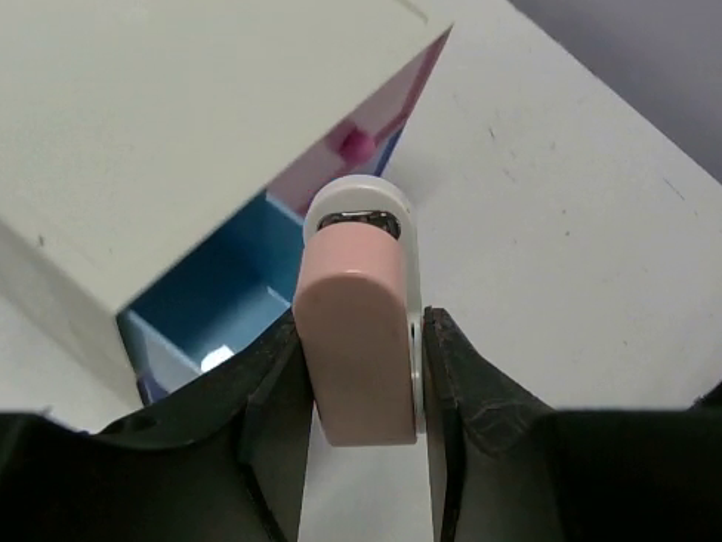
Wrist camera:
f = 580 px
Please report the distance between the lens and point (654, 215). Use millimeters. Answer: Roughly 505 mm from the viewpoint.
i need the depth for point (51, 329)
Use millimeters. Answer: It's 321 mm away.
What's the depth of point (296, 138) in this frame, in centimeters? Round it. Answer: That's 25 cm.
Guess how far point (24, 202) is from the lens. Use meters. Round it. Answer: Somewhere near 0.21 m.
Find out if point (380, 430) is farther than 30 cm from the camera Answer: No
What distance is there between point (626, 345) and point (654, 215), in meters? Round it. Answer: The distance is about 0.14 m.
